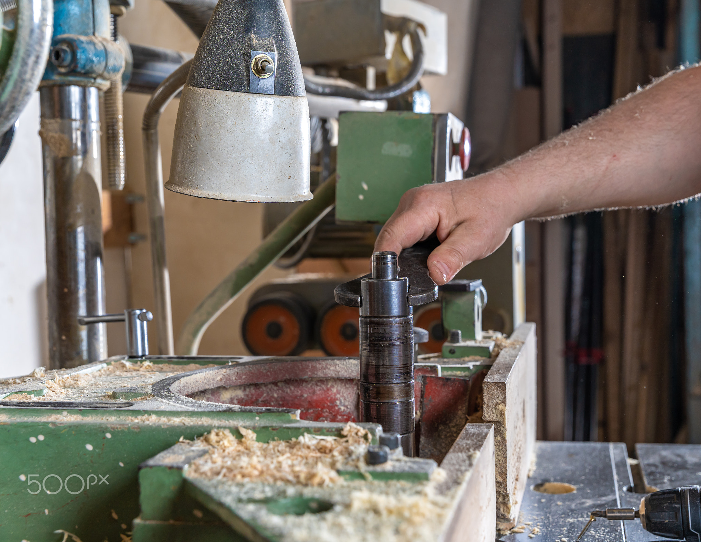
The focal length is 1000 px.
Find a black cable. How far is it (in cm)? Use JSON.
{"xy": [383, 91], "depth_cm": 133.1}
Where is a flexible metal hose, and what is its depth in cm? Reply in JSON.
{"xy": [161, 202], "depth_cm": 117.8}
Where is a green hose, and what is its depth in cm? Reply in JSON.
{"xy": [255, 265], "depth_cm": 120.4}
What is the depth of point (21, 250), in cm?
171.7
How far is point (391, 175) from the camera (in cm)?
104.0
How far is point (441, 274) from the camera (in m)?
0.91
